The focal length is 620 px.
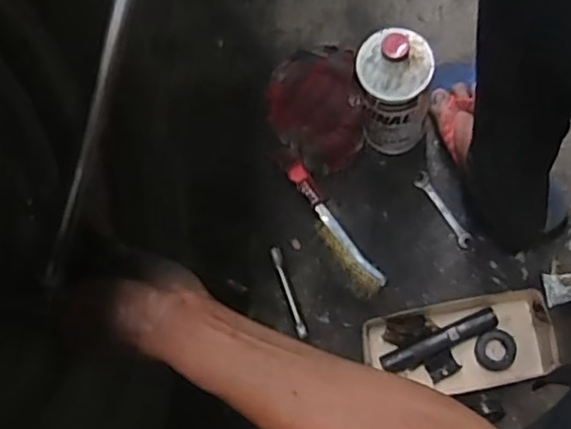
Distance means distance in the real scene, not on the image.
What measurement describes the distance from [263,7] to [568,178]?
1.633 ft

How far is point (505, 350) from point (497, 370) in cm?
2.8

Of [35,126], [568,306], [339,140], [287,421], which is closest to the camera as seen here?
[287,421]

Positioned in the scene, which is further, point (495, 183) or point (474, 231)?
point (474, 231)

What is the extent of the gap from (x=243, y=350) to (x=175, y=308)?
5.0 cm

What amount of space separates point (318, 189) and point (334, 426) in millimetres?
525

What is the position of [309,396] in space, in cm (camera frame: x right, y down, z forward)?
(1.4, 10.5, 35.5)

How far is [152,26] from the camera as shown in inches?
36.05

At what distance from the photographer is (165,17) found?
3.041 ft

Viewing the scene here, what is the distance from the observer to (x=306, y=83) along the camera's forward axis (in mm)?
896

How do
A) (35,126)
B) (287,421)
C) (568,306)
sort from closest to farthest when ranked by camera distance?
(287,421) → (35,126) → (568,306)

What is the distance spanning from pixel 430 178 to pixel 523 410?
326mm

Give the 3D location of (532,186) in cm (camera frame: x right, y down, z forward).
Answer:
(28.5, -3.3, 69.5)

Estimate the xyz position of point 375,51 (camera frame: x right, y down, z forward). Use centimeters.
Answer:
(10.0, -17.7, 69.2)

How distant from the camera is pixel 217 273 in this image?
0.844 m

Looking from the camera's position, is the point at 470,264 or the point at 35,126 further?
the point at 470,264

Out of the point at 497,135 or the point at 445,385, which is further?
the point at 445,385

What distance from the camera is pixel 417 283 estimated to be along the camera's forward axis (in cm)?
80.3

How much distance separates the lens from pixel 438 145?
844mm

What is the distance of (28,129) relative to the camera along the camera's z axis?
1.806 feet

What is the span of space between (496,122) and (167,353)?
16.80 inches

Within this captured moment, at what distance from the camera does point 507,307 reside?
30.29 inches

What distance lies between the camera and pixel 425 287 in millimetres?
801
